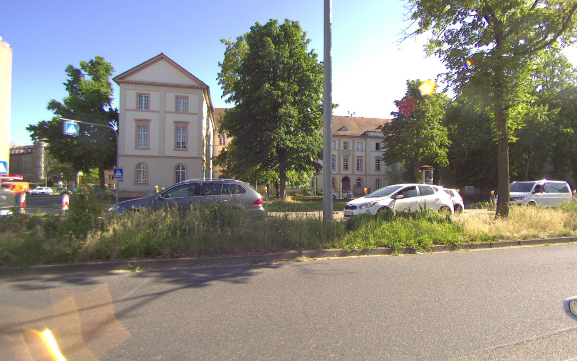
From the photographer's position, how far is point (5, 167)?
17.5 m

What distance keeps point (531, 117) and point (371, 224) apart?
3594 cm

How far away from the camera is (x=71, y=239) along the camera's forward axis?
518cm

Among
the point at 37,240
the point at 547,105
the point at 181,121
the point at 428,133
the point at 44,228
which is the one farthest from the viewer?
the point at 547,105

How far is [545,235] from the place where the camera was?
8250mm

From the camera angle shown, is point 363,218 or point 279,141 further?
point 279,141

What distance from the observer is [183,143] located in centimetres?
3878

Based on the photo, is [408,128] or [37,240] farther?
[408,128]

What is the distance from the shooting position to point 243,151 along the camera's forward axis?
24765mm

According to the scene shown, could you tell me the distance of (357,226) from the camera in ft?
23.3

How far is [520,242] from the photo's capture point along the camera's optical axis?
7723mm

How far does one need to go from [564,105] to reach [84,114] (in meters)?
54.6

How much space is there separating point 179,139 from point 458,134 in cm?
3824

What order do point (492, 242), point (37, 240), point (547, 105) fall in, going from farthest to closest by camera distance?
point (547, 105)
point (492, 242)
point (37, 240)

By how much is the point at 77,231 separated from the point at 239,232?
289 centimetres

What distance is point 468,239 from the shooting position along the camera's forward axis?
7.42 m

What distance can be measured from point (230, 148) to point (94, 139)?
14505mm

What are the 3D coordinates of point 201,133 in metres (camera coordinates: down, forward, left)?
(-5.64, 35.29, 10.61)

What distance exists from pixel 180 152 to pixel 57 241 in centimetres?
2976

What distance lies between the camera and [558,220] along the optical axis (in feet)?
29.9

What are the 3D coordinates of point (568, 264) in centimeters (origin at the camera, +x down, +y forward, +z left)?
(150, 567, -531)

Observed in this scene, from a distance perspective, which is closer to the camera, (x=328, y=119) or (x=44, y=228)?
(x=44, y=228)

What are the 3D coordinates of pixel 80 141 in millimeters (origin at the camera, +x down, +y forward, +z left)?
(-4025, 29866, 21173)
